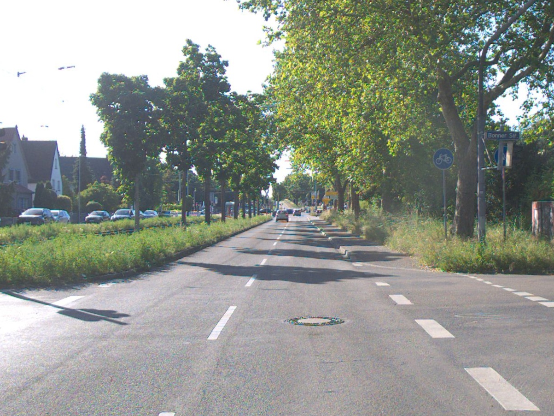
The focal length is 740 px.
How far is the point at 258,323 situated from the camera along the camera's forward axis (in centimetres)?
980

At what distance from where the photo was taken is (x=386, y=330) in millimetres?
8941

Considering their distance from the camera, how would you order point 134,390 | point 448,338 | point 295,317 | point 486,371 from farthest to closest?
point 295,317
point 448,338
point 486,371
point 134,390

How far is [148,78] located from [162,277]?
10510 millimetres

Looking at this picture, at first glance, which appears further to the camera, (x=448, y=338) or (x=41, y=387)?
(x=448, y=338)

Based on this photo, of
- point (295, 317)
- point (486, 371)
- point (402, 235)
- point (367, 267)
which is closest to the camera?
point (486, 371)

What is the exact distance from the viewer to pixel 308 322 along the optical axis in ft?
31.9

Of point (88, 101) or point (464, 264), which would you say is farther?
point (88, 101)

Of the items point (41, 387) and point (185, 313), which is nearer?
point (41, 387)

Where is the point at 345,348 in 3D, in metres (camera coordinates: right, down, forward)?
(0.73, 1.43, 7.91)

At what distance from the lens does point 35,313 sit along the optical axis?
35.2ft

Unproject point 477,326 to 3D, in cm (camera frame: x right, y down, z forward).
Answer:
(252, 142, 927)

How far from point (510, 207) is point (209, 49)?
20081 mm

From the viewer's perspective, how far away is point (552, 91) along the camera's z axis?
23.8 m

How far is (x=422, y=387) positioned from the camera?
20.6 ft

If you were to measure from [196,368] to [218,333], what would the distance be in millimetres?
1937

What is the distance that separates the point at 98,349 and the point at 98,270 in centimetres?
827

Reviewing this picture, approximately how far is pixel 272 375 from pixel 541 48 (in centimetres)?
1753

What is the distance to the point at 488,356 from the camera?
7421 millimetres

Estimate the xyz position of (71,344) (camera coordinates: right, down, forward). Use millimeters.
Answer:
(-2274, 1431, 8356)

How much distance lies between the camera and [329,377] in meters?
6.82

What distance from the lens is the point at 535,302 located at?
11.2 metres

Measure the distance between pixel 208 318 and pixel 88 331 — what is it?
5.59ft
